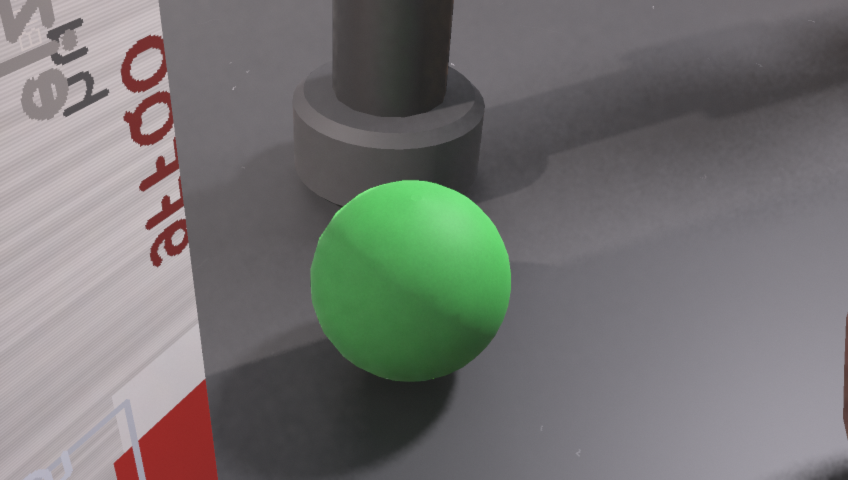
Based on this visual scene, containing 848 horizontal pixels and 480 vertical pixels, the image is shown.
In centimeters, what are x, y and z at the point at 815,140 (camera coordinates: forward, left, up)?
(39.0, -17.2, 4.4)

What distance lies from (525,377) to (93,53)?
0.167 metres

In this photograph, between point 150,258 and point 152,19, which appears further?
point 150,258

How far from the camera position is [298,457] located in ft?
0.771

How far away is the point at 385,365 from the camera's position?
0.235 meters

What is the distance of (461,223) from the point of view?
23.2cm

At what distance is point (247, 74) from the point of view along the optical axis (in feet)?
1.336

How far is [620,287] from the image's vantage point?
300mm

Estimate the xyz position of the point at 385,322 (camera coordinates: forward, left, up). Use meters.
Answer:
(0.226, 0.010, -0.021)

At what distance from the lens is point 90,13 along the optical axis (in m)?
0.131

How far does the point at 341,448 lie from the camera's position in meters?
0.238

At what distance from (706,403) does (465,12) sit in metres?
0.286

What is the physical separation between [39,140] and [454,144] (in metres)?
0.195

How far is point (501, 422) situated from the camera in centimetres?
24.9

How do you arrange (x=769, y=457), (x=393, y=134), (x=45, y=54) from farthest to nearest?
(x=393, y=134)
(x=769, y=457)
(x=45, y=54)

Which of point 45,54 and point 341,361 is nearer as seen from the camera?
point 45,54

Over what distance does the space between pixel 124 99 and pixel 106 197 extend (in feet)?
0.055

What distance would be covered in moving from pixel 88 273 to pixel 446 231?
0.331 feet

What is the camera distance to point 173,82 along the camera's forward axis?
397mm

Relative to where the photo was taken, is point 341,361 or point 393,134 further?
point 393,134

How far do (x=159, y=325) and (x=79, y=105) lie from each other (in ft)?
0.174

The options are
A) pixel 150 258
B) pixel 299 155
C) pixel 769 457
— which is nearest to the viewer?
pixel 150 258

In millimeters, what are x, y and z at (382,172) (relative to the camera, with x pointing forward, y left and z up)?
(309, 14, 24)
